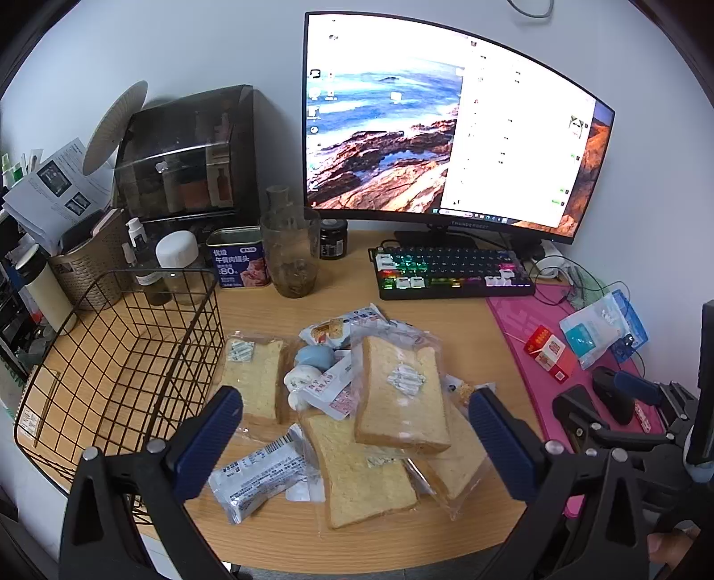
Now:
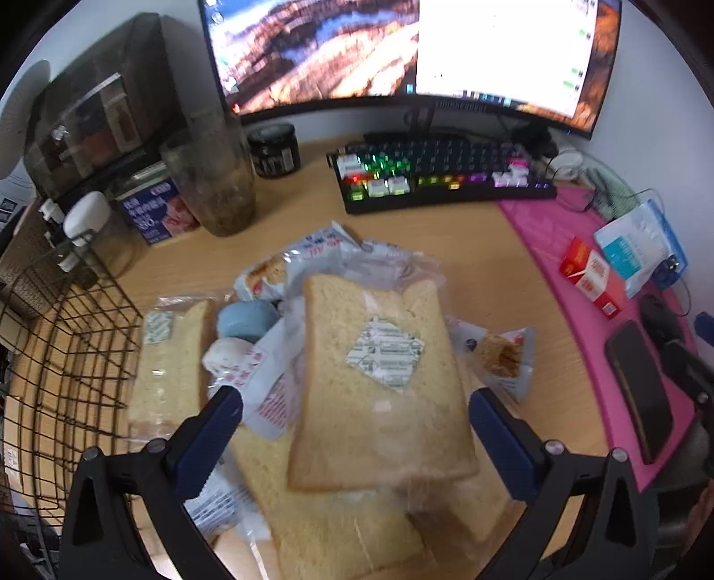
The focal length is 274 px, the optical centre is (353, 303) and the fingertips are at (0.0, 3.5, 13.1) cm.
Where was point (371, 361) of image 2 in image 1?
[399, 382]
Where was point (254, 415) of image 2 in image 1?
[328, 407]
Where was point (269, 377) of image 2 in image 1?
[337, 389]
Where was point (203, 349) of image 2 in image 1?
[280, 371]
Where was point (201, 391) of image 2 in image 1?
[277, 397]
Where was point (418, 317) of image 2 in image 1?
[423, 365]
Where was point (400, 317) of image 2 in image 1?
[414, 363]
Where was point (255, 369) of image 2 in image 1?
[328, 383]
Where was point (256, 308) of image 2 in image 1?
[325, 351]
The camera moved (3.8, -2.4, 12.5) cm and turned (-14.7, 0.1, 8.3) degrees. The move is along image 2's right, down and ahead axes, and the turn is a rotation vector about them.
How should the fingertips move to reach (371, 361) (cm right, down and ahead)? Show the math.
In image 1: (399, 382)
Lens distortion: too large to triangulate
Depth by eye ≈ 12.3 cm
Right of the camera = (x − centre x) × depth ÷ focal length = (371 − 353) × 12.3 ÷ 274 = 0.8 cm
Down from the camera = (y − centre y) × depth ÷ focal length = (361 − 303) × 12.3 ÷ 274 = 2.6 cm
Offset = (right, down, depth) − fingertips = (0.8, 2.6, 12.3) − (0.0, 3.5, 13.1) = (0.8, -0.9, -0.8) cm
Would closing now pinch that exact spot? maybe
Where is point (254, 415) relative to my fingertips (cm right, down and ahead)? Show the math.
In image 1: (328, 407)
Lens distortion: too large to triangulate
Depth by eye ≈ 14.0 cm
Right of the camera ≈ -5.7 cm
Down from the camera ≈ 6.4 cm
Offset = (right, down, depth) − fingertips = (-5.7, 6.4, 14.0) − (0.0, 3.5, 13.1) = (-5.7, 2.9, 0.9) cm
Would closing now pinch that exact spot? no
